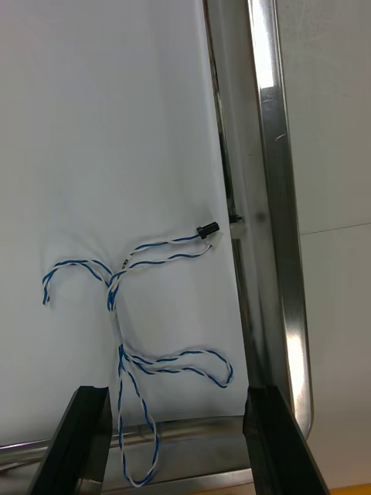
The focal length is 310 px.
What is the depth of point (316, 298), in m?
0.17
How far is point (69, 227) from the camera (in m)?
0.16
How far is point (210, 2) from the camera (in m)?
0.14
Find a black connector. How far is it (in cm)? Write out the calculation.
Pixel: (202, 233)
Edges: (198, 234), (217, 224)
Apparent span = sqrt((217 - 198)^2 + (234 - 224)^2) = 21 px
Actual span ≈ 1.1 cm
Distance from the camera = focal length * actual span / apparent span = 310 * 1.1 / 21 = 16.2 cm
